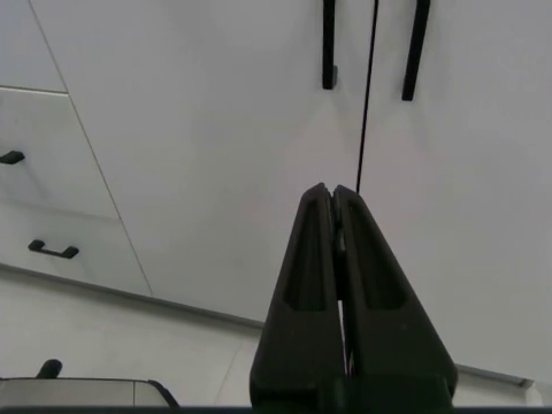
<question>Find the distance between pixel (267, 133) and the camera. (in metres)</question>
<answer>0.437 m, roughly.</answer>
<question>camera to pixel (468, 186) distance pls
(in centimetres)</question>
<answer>That's 39.3 cm.</answer>
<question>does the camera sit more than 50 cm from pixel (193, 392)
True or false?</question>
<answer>True</answer>
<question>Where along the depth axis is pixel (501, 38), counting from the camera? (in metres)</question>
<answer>The camera is 0.304 m from pixel (501, 38).</answer>
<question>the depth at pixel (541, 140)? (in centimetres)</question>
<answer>About 34.3 cm.</answer>
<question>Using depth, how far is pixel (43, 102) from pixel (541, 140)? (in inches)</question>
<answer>My estimate is 23.6 in.</answer>
